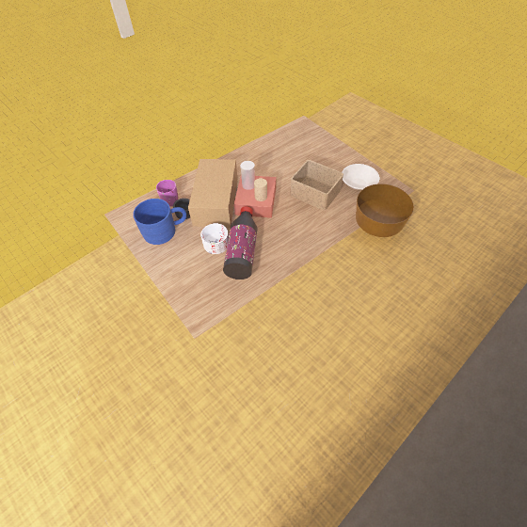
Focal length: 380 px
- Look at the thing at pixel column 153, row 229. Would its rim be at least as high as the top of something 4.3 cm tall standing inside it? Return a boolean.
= true
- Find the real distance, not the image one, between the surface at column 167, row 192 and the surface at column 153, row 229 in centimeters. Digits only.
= 17.4
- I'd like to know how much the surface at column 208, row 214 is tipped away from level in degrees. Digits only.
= 90
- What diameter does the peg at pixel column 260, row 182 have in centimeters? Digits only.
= 3.1
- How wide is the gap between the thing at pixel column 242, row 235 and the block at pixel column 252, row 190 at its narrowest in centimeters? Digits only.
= 1.1
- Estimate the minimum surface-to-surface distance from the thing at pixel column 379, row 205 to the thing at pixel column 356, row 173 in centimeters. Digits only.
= 1.6
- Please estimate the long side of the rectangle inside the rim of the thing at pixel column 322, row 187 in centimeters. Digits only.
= 9.9
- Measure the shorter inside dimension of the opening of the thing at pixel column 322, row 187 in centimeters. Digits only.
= 8.5
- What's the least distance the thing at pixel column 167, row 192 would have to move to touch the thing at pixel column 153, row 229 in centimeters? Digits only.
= 4.1
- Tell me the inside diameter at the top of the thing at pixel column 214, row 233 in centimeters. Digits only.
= 5.9
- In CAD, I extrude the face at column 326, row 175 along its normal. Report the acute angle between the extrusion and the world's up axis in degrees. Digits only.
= 90
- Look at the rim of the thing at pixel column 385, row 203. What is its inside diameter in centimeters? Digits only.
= 13.0
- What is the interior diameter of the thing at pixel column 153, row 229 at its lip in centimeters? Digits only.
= 7.9
